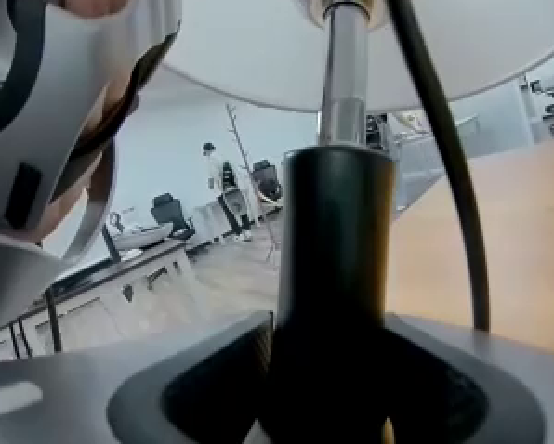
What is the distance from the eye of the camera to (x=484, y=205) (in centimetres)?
46.2

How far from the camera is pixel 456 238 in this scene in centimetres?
40.2

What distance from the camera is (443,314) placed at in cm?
27.5

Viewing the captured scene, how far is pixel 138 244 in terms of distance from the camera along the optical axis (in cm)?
156.1

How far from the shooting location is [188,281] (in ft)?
4.861
